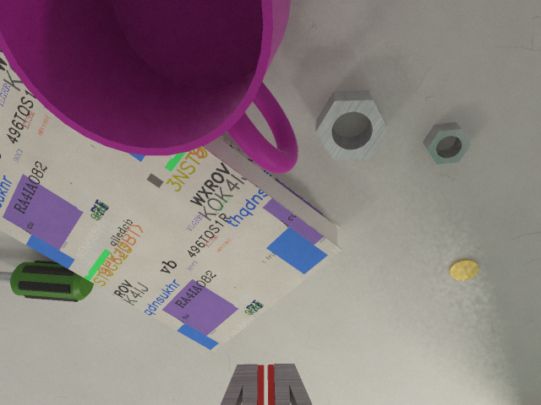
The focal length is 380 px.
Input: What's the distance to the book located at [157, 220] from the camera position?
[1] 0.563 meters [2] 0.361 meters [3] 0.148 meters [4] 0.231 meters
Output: 4
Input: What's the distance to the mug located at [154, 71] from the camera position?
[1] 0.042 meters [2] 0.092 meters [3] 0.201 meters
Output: 3
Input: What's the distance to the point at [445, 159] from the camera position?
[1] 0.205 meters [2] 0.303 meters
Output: 1
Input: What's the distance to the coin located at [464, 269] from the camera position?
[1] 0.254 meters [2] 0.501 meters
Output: 1
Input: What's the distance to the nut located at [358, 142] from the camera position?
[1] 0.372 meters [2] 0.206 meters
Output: 2
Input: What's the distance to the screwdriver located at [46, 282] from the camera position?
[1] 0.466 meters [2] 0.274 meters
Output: 2
